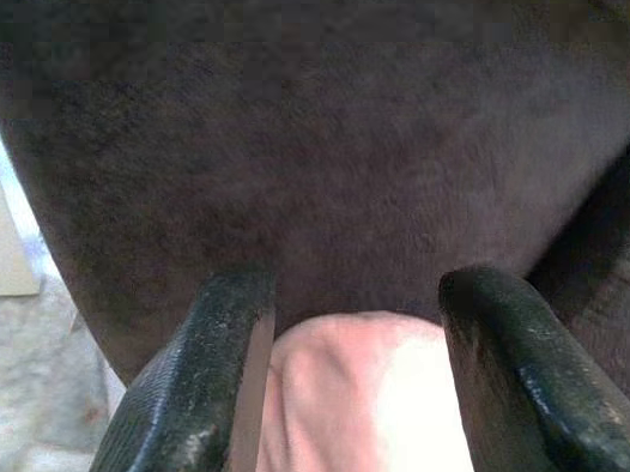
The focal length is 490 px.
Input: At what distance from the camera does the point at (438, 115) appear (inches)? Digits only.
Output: 6.0
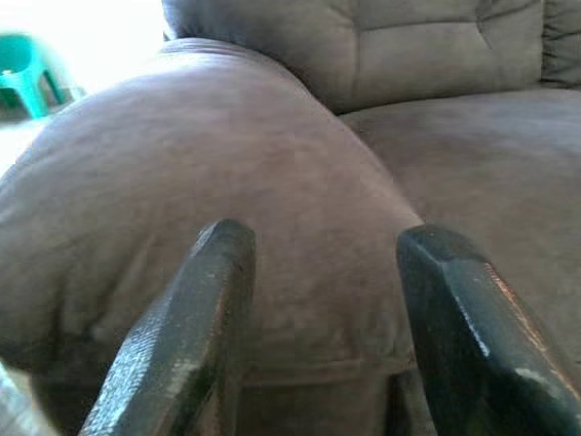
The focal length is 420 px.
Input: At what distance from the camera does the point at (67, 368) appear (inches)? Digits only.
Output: 8.1
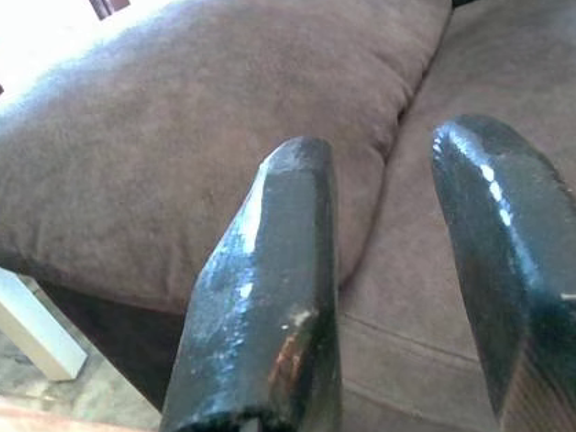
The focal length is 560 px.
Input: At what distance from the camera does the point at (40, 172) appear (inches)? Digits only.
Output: 12.3
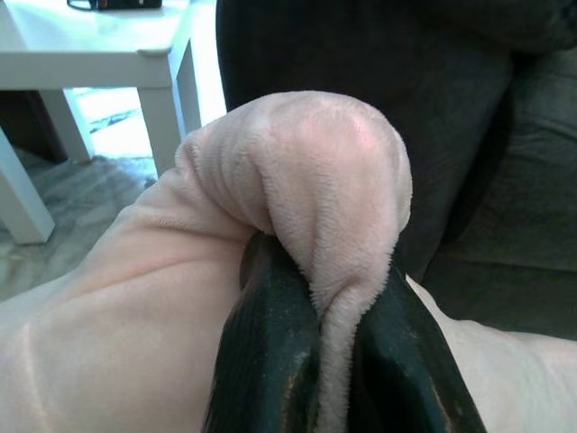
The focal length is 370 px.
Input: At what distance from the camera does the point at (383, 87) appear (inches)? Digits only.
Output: 11.0
